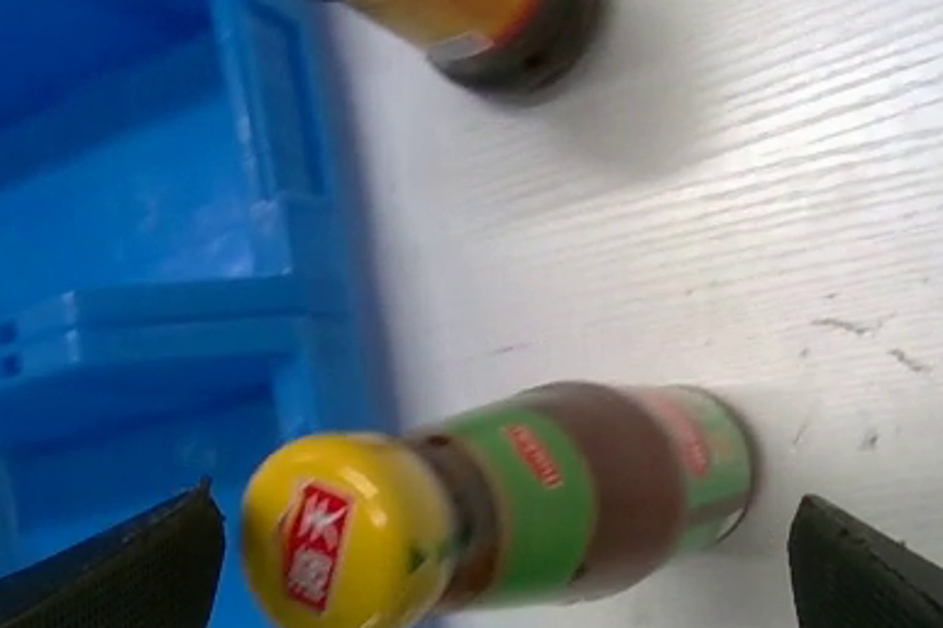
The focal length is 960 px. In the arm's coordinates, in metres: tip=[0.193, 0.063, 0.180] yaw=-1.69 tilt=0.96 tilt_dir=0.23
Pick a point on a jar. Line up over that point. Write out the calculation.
Jar: pixel (560, 492)
Spot straight below the gripper: (679, 479)
Gap right in the picture ~ -0.010 m
Gap up in the picture ~ 0.000 m
Picture right, in the arm's axes = (cos(yaw), sin(yaw)) = (cos(-1.69), sin(-1.69)) = (-0.119, -0.993)
Picture up, in the arm's axes = (-sin(yaw), cos(yaw)) = (0.993, -0.119)
Move = gap right * picture right + gap up * picture up = -0.010 * (-0.119, -0.993) + 0.000 * (0.993, -0.119) = (0.001, 0.010) m
Goal = tip + move = (0.193, 0.063) + (0.001, 0.010) = (0.194, 0.073) m
Length of the move = sqrt(0.001**2 + 0.010**2) = 0.010 m
Lined up to begin with (within 0.02 m)? 0.010 < 0.02, so yes
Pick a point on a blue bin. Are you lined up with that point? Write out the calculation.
Blue bin: pixel (62, 262)
Spot straight below the gripper: (679, 479)
Gap right in the picture ~ -0.315 m
Gap up in the picture ~ 0.079 m
Picture right, in the arm's axes = (cos(yaw), sin(yaw)) = (cos(-1.69), sin(-1.69)) = (-0.119, -0.993)
Picture up, in the arm's axes = (-sin(yaw), cos(yaw)) = (0.993, -0.119)
Move = gap right * picture right + gap up * picture up = -0.315 * (-0.119, -0.993) + 0.079 * (0.993, -0.119) = (0.116, 0.303) m
Goal = tip + move = (0.193, 0.063) + (0.116, 0.303) = (0.309, 0.366) m
Length of the move = sqrt(0.116**2 + 0.303**2) = 0.324 m
Lined up (within 0.02 m)? 0.324 >= 0.02, so no
